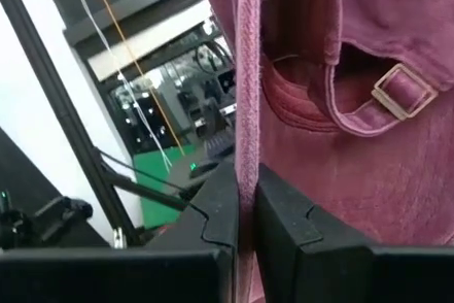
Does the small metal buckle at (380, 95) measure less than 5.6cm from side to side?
Yes

